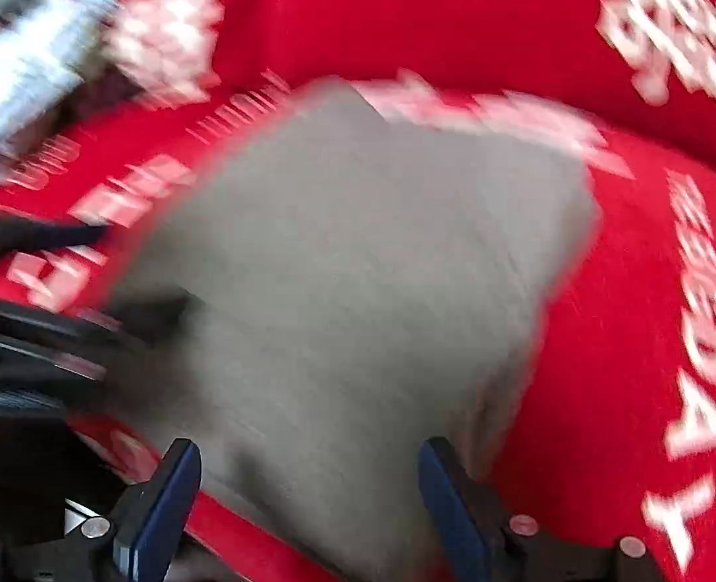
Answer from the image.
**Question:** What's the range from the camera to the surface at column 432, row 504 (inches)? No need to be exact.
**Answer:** 4 inches

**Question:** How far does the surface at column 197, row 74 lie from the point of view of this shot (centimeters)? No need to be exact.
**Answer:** 66 centimeters

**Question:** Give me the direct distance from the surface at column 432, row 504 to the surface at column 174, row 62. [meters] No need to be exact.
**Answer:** 0.85 meters

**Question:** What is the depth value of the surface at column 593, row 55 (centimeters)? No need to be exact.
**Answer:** 35 centimeters

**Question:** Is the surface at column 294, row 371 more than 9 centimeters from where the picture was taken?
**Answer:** Yes

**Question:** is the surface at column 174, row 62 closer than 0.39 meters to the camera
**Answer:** No

